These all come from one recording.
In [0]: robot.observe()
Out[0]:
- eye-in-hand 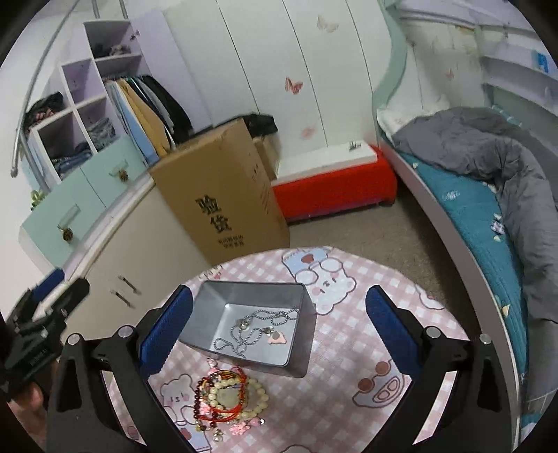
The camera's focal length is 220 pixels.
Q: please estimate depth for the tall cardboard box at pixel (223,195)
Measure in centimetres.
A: 93.0 cm.
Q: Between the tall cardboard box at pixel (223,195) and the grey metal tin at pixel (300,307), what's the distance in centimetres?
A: 80.5 cm.
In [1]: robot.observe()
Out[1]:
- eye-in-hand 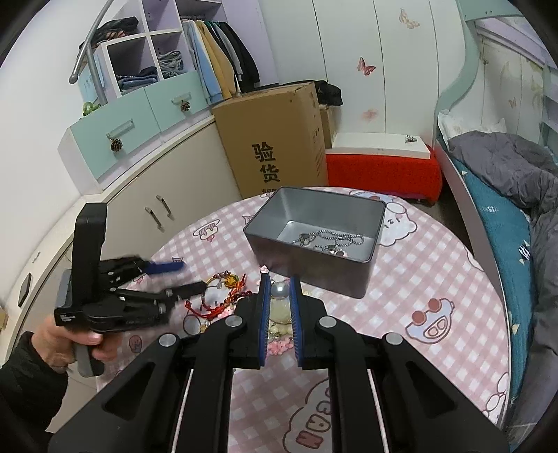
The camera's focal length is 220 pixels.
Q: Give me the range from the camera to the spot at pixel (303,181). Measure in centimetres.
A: 103.5 cm.
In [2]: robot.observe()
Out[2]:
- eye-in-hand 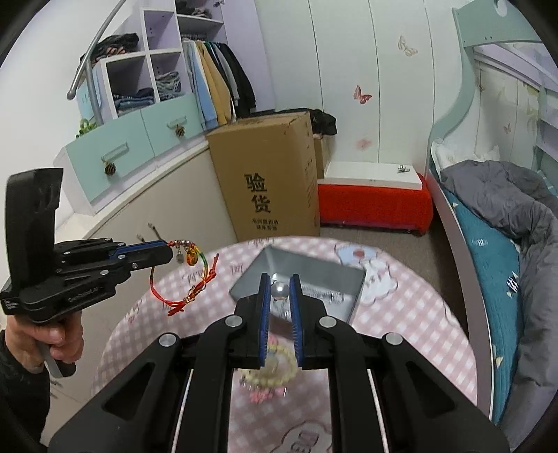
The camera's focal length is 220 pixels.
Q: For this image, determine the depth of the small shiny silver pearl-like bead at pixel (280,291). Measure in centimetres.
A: 12.4 cm.
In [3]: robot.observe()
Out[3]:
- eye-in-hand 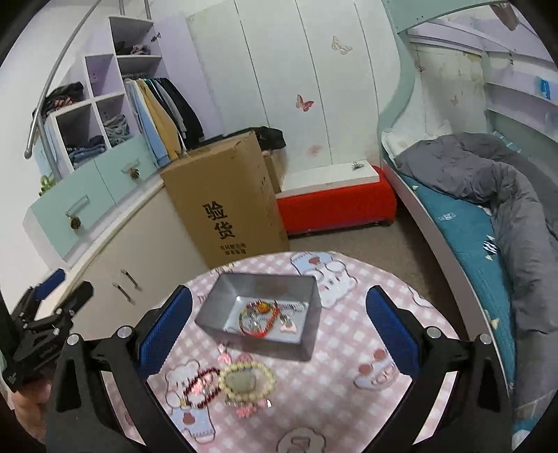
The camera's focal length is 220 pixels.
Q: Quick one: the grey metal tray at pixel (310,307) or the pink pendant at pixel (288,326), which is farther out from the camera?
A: The pink pendant.
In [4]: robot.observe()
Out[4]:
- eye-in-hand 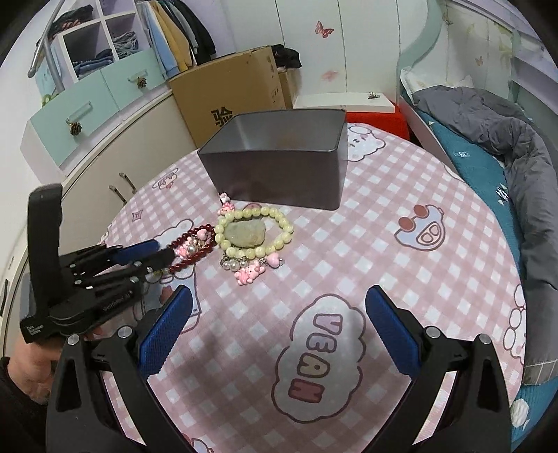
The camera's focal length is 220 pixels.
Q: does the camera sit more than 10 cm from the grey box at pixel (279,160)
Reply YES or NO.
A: YES.
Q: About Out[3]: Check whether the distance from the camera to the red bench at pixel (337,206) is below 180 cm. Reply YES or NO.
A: YES.
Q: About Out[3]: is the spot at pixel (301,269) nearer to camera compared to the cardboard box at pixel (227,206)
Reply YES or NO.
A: YES.
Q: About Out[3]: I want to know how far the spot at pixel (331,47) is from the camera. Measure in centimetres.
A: 100.8 cm.
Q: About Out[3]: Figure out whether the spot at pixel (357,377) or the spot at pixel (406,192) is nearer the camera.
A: The spot at pixel (357,377).
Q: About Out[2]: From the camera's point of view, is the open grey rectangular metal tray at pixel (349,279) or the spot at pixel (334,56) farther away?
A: The spot at pixel (334,56).
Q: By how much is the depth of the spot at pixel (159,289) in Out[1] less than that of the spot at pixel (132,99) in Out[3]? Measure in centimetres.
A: 53.4 cm.
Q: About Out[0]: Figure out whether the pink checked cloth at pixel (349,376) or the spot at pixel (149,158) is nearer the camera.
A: The pink checked cloth at pixel (349,376).
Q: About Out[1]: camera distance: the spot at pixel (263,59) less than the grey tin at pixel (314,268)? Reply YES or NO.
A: NO.
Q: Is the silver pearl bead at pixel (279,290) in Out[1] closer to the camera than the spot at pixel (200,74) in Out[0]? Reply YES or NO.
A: YES.
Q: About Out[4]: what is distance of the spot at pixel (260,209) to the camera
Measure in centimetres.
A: 21.7 cm.
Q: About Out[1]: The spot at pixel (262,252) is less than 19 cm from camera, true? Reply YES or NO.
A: NO.
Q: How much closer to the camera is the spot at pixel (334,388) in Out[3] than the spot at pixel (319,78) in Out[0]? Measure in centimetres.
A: 93.3 cm.
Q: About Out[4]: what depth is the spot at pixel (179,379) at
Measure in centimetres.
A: 12.8 cm.
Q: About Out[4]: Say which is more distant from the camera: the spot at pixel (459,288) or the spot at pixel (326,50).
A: The spot at pixel (326,50).
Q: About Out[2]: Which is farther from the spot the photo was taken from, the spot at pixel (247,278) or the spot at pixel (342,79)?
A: The spot at pixel (342,79).
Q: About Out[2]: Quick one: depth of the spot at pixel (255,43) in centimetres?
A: 105.4 cm.
